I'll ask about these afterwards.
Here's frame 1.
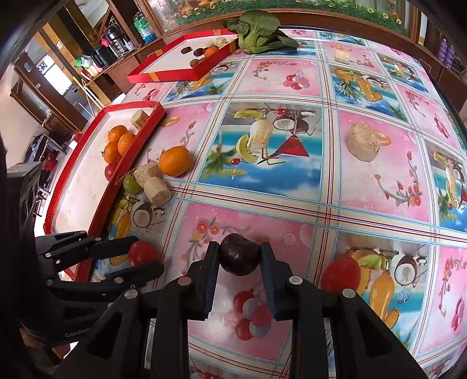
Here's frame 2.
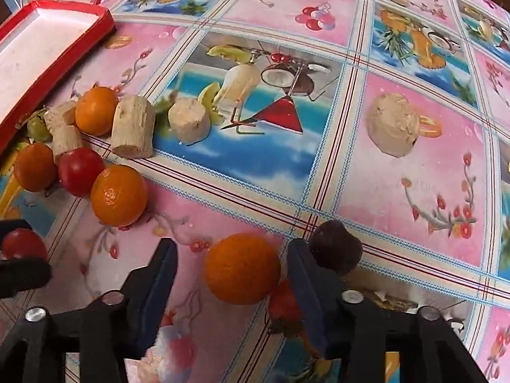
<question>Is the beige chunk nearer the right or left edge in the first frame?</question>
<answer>left</answer>
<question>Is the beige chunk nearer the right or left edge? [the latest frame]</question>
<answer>left</answer>
